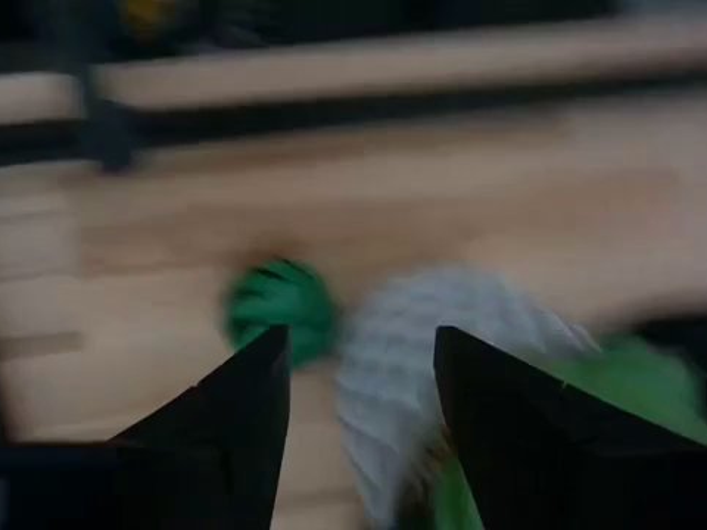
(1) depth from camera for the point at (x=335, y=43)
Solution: 25.4 cm
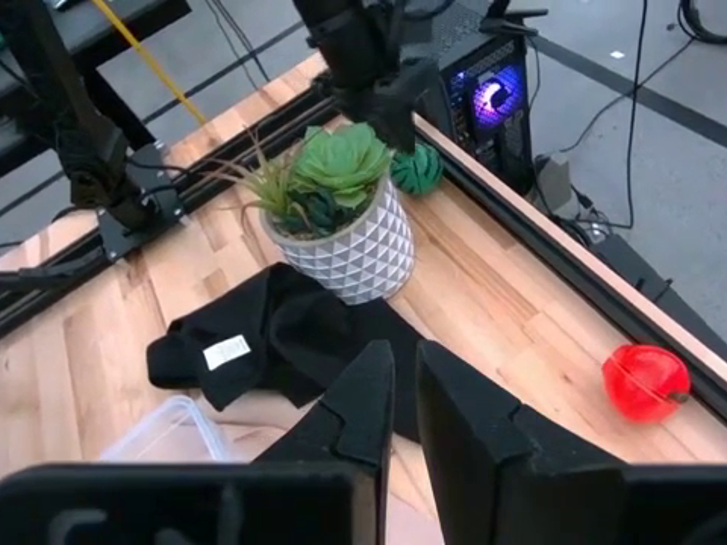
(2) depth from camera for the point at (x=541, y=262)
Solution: 50.3 cm
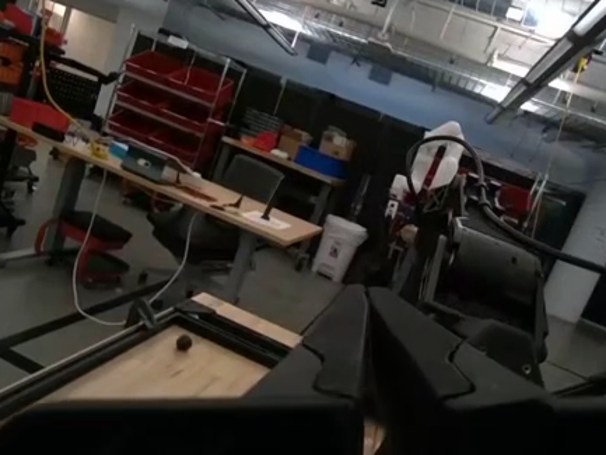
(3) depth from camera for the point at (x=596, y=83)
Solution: 367.1 cm
